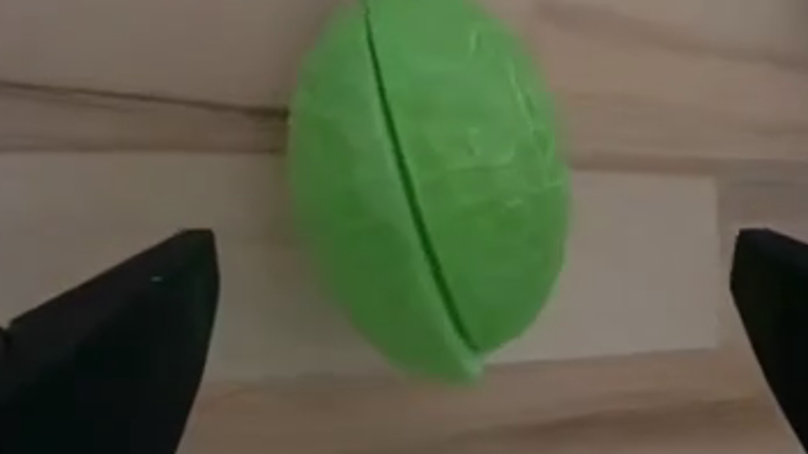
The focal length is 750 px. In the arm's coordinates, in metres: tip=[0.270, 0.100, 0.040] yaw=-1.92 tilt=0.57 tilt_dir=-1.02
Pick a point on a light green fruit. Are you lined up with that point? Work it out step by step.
Light green fruit: at (431, 187)
Going straight down, the gripper lands at: (465, 268)
Offset right in the picture ≈ -0.005 m
Offset up in the picture ≈ 0.012 m
Picture right, in the arm's axes = (cos(yaw), sin(yaw)) = (cos(-1.92), sin(-1.92)) = (-0.342, -0.940)
Picture up, in the arm's axes = (-sin(yaw), cos(yaw)) = (0.940, -0.342)
Move = offset right * picture right + offset up * picture up = -0.005 * (-0.342, -0.940) + 0.012 * (0.940, -0.342) = (0.013, 0.001) m
New position = tip + move = (0.270, 0.100) + (0.013, 0.001) = (0.283, 0.101) m
Distance to move = sqrt(0.013^2 + 0.001^2) = 0.013 m
Lined up (within 0.02 m)? 0.013 < 0.02, so yes
